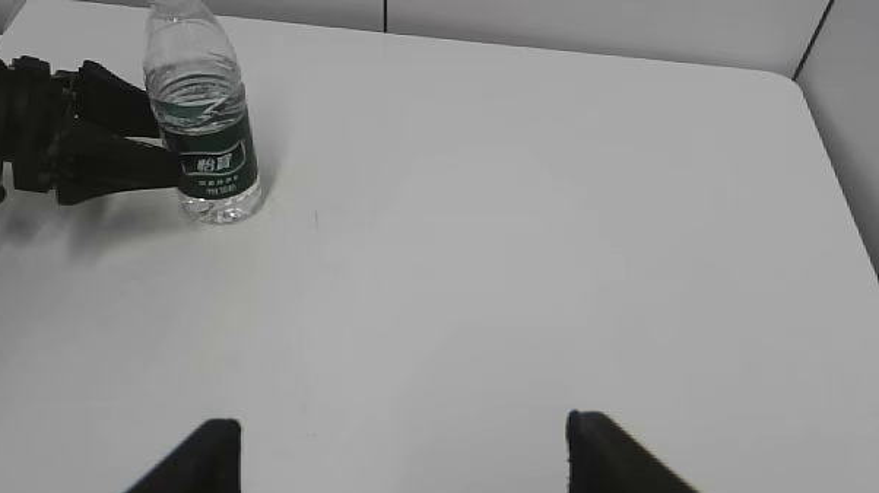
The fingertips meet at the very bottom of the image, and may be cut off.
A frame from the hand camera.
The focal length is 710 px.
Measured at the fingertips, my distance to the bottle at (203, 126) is 0.37 m.
